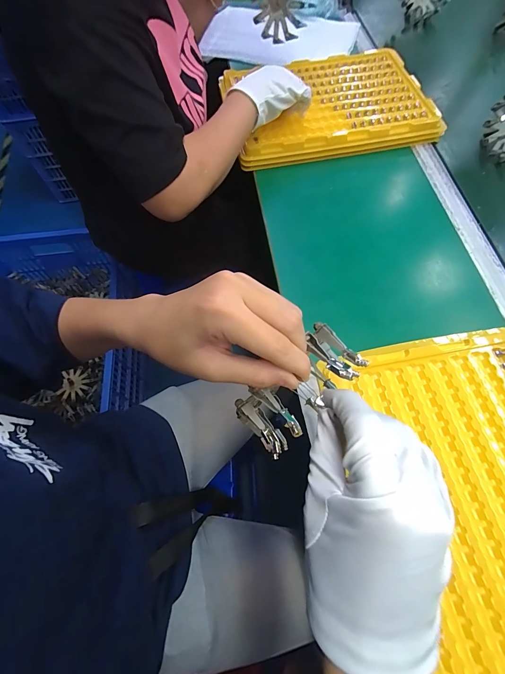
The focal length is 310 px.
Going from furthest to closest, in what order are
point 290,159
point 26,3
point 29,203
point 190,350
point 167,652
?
point 29,203
point 290,159
point 167,652
point 26,3
point 190,350

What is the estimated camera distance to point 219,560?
0.47m

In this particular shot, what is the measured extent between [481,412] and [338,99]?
23.16 inches

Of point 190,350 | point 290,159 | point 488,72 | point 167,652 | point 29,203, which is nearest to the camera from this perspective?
point 190,350

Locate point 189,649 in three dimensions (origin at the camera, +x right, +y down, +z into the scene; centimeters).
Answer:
(-8.1, 40.1, 40.0)

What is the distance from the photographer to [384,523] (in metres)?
0.14

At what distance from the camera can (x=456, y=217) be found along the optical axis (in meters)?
0.50

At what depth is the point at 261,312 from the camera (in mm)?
189

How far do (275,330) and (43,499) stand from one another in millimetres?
217

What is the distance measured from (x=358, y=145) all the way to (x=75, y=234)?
0.85 m

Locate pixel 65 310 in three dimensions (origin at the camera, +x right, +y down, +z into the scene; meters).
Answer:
(-0.186, -0.026, 0.308)

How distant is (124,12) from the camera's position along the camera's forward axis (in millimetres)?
359

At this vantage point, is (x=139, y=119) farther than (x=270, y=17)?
No

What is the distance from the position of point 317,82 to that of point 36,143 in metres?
1.27

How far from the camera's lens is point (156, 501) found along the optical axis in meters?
0.41

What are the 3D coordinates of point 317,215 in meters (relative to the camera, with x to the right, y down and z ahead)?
(0.106, -0.200, 0.512)

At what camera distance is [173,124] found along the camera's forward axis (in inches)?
15.60

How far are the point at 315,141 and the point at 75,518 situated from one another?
616 millimetres

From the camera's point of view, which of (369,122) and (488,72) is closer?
(369,122)

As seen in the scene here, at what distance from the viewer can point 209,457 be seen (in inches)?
22.08

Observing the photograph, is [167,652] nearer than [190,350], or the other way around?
[190,350]

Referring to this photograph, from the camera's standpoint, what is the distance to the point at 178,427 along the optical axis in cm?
54.4

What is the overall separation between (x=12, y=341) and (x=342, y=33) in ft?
3.12
